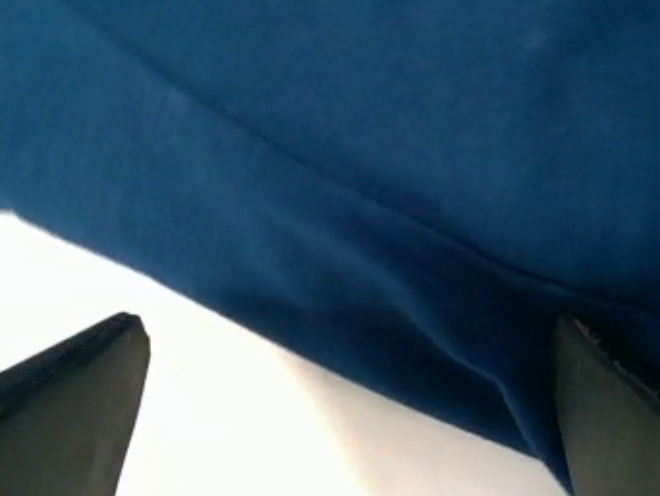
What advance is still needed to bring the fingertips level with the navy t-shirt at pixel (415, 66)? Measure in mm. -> 31mm
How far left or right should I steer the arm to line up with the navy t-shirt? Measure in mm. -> 12mm to the right
